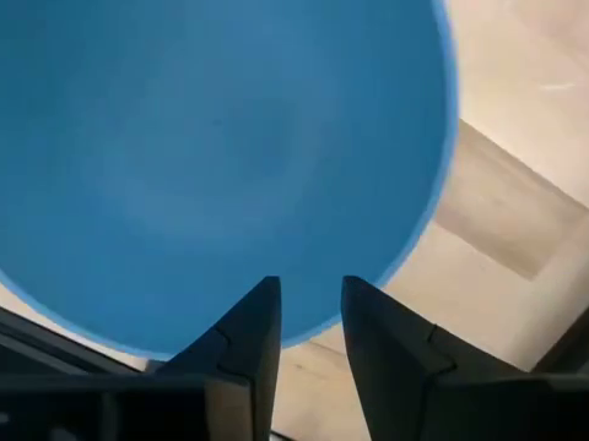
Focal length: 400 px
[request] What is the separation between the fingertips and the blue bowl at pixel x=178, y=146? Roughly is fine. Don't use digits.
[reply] Ninety-eight millimetres
